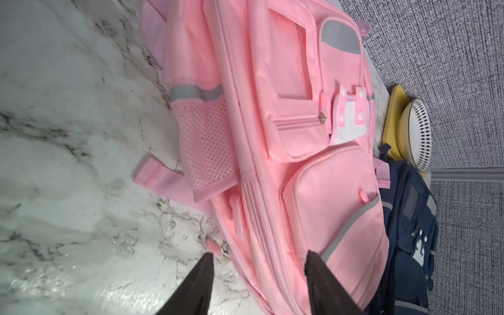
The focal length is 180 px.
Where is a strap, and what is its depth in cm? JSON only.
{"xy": [380, 165], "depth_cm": 38.4}
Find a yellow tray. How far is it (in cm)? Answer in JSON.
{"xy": [398, 102], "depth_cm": 51.0}
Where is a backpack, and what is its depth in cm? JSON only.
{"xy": [264, 72], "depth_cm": 14.2}
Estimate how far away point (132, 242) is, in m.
0.162
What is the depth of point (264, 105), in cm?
14.1
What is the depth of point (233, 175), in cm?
13.2
